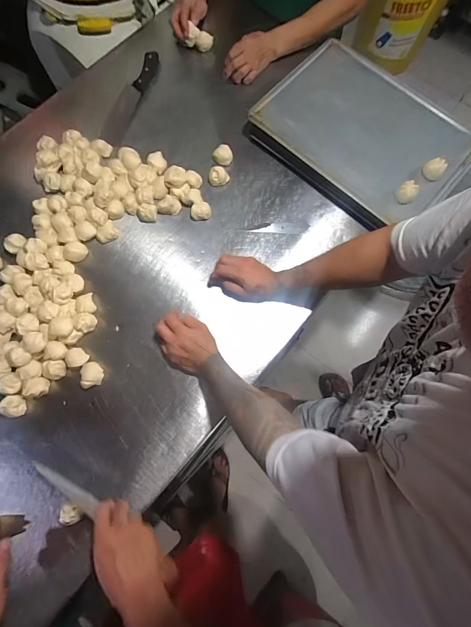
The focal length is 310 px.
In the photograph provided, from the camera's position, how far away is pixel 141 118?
780mm

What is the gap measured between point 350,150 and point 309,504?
28.45 inches

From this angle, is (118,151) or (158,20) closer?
(118,151)

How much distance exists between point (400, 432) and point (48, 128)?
99.7 cm

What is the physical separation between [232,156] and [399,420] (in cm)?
68.5

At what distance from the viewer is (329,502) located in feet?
0.857

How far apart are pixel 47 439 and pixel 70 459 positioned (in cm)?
6.3

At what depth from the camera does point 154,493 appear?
1.912 ft

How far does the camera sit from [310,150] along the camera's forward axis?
2.284 ft

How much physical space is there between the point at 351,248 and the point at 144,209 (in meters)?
0.450

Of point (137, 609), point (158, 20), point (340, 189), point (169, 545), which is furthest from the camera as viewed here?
point (169, 545)

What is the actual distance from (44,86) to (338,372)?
6.684 feet

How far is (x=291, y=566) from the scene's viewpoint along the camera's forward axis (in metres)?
1.252

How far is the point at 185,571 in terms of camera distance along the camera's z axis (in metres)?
0.727

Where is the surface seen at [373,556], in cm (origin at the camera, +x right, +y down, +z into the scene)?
(9.7, 17.1, 21.7)

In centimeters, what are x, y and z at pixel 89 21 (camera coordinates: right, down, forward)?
(-42.3, -84.8, 89.2)

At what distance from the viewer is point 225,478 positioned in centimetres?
131.6

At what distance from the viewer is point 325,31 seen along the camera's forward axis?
76.6cm

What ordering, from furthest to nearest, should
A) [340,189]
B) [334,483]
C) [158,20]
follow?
[158,20], [340,189], [334,483]

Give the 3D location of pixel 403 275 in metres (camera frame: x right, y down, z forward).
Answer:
(0.267, -0.061, 0.490)

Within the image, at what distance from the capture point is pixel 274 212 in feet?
2.412

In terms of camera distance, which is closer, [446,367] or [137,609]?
[446,367]

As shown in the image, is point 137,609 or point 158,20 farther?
point 158,20
